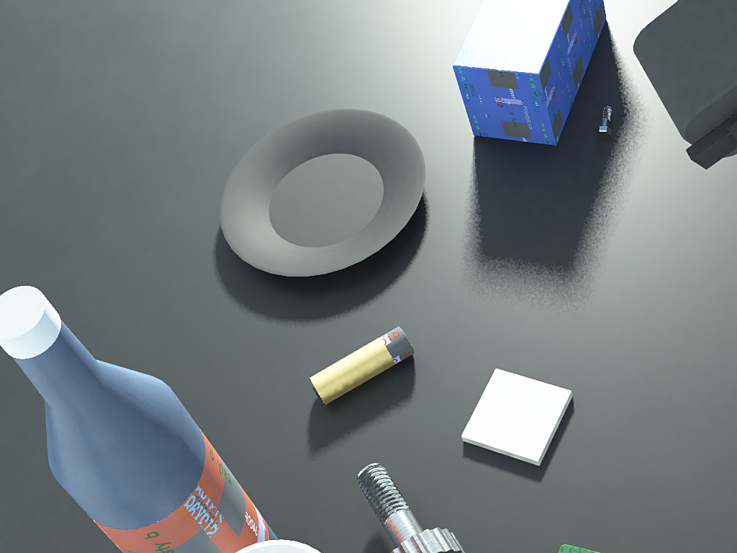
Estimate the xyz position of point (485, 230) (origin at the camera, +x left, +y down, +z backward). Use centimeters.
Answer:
(-8.3, -3.3, -99.7)

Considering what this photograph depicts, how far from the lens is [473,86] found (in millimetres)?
1005

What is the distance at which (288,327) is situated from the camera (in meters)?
0.993

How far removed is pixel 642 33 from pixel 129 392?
0.322m

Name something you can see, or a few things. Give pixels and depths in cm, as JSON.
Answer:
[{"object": "bottle", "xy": [126, 443], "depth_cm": 70.8}, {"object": "tile", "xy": [517, 416], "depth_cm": 89.4}]

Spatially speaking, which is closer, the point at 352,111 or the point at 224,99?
the point at 352,111

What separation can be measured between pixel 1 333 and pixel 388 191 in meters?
0.437

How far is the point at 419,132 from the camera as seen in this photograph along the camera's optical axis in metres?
1.070

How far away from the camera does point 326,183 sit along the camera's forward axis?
1.059 m

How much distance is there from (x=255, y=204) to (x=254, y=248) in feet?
0.152

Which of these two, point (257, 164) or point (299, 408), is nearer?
point (299, 408)

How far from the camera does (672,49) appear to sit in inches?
20.96

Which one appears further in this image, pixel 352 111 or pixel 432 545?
pixel 352 111

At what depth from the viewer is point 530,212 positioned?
0.996 metres

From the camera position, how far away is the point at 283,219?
3.439 feet

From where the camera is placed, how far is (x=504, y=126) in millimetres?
1029

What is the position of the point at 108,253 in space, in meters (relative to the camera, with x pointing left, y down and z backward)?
(0.201, -0.017, -1.081)

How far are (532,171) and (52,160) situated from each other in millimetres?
408
